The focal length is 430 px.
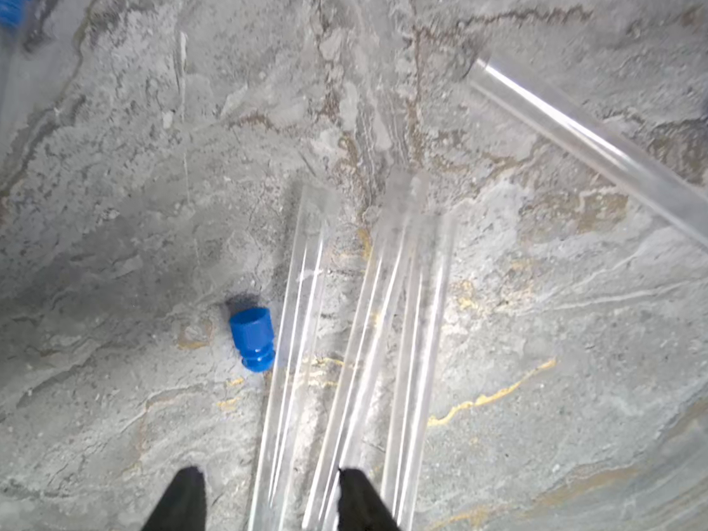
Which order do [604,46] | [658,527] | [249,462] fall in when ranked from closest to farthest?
[249,462] < [604,46] < [658,527]

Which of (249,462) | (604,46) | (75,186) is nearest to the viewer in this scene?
(75,186)

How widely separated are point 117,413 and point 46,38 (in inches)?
5.34

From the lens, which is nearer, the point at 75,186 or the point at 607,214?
the point at 75,186

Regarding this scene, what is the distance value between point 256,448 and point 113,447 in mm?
57

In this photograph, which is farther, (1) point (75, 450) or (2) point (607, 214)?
(2) point (607, 214)

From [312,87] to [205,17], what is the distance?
47 mm

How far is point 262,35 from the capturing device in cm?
15.8

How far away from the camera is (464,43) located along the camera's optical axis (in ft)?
0.592

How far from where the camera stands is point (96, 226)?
14.7 cm

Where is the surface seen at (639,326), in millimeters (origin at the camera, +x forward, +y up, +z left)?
(216, -25, -122)

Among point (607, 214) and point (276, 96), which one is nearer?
point (276, 96)

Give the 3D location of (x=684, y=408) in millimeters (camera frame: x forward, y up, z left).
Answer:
(227, -60, -146)

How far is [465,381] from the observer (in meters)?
0.196

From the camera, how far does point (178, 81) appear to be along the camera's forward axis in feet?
0.494

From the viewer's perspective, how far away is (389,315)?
7.18 inches

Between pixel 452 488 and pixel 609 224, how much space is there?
126 mm

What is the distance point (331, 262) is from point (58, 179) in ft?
0.358

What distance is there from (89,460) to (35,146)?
116 mm

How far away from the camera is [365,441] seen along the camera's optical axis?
0.609 feet

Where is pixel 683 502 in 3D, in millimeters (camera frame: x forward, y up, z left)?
(232, -102, -148)

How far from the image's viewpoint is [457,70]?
0.181m

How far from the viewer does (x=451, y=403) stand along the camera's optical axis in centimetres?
19.5
